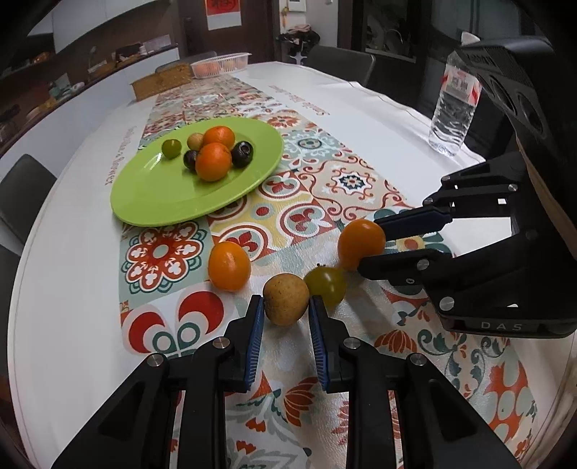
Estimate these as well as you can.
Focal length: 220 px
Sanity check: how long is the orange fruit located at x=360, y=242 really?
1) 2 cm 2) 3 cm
2
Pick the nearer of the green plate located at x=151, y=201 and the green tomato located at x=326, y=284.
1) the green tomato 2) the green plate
1
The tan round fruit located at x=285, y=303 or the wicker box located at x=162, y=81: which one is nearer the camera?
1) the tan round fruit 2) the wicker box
1
